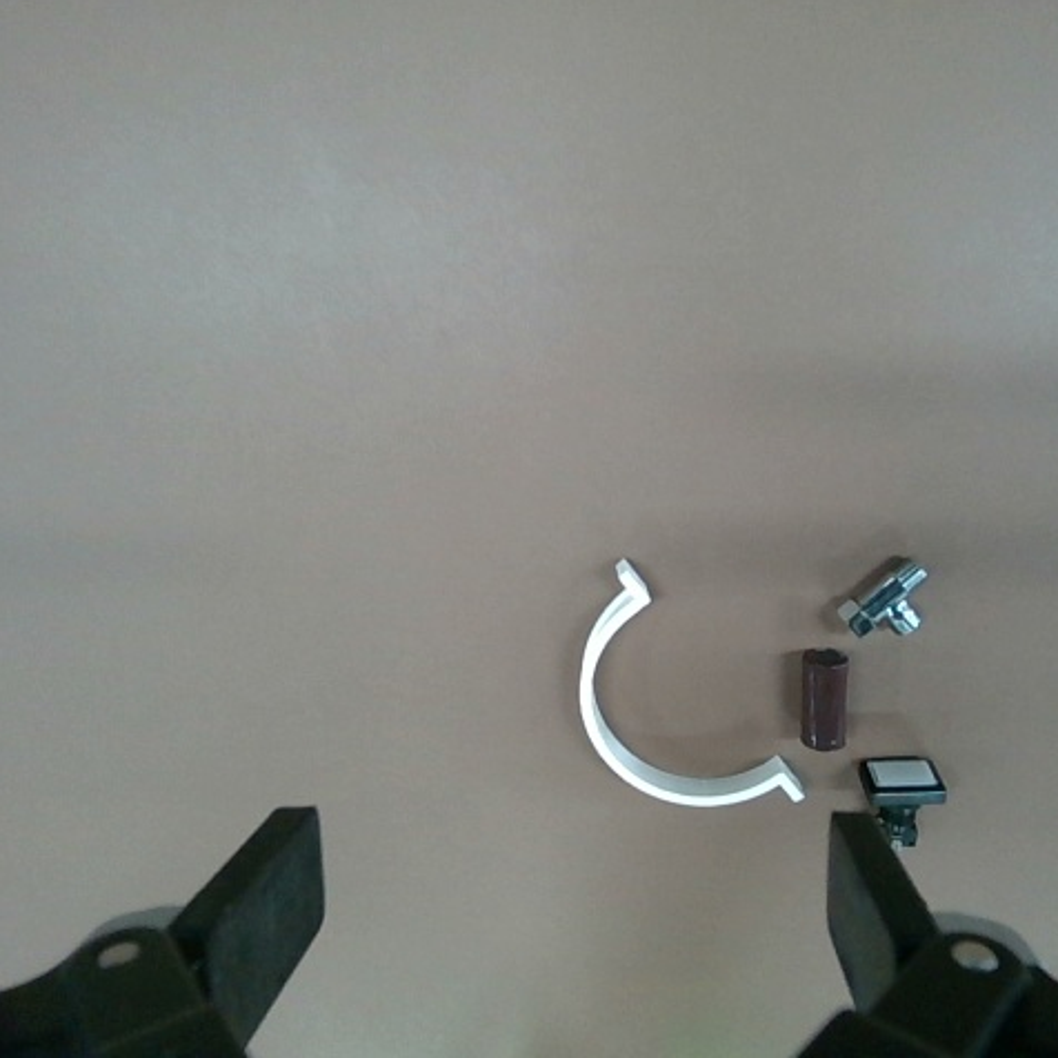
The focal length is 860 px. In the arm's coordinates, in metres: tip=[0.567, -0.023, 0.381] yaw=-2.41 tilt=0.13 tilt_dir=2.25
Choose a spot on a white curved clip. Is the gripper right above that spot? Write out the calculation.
White curved clip: pixel (747, 785)
Going straight down, the gripper lands at: (617, 498)
Gap right in the image ≈ 0.083 m
Gap up in the image ≈ -0.194 m
Image right, in the arm's axes = (cos(yaw), sin(yaw)) = (cos(-2.41), sin(-2.41)) = (-0.744, -0.668)
Image up, in the arm's axes = (-sin(yaw), cos(yaw)) = (0.668, -0.744)
Move = gap right × image right + gap up × image up = 0.083 × (-0.744, -0.668) + (-0.194) × (0.668, -0.744) = (-0.191, 0.089) m
New position = tip + move = (0.567, -0.023) + (-0.191, 0.089) = (0.376, 0.066) m
Length of the move = √((-0.191)² + 0.089²) = 0.211 m
Lined up (within 0.02 m)? 0.211 ≥ 0.02, so no
